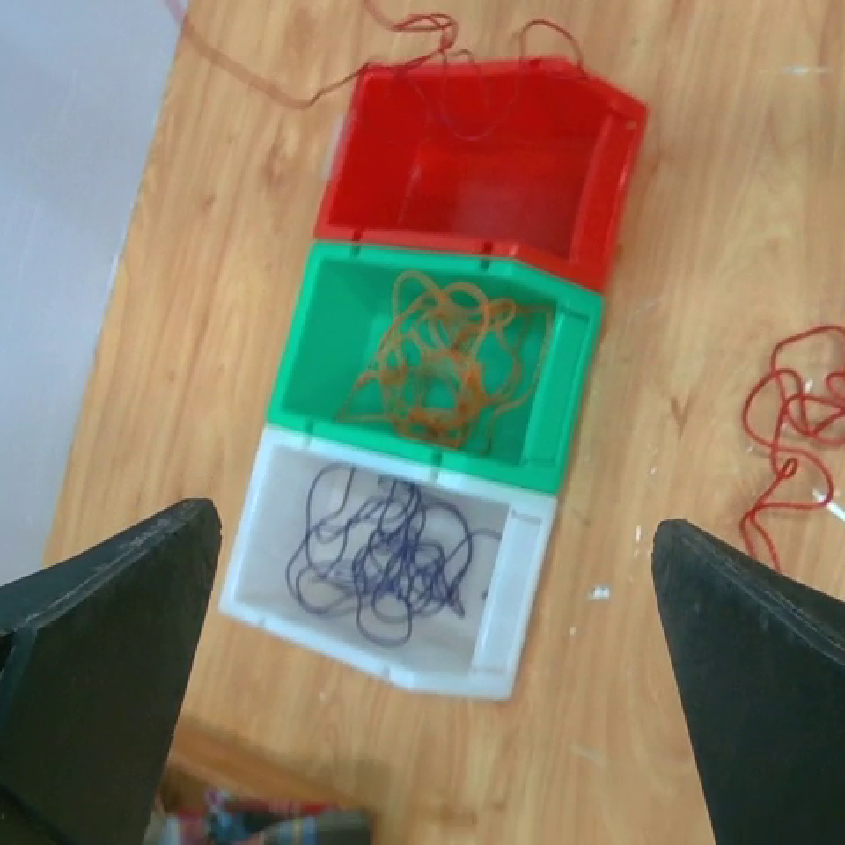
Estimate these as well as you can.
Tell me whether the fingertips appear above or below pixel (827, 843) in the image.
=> Above.
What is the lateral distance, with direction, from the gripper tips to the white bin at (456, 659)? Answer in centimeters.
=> Right 1.1 cm.
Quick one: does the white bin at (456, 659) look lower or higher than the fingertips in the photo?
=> Lower.
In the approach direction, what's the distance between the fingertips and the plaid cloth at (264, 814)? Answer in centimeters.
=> 3.4 cm.
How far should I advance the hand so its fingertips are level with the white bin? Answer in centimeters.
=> 10.2 cm.
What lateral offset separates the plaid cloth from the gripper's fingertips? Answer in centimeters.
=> Left 10.5 cm.
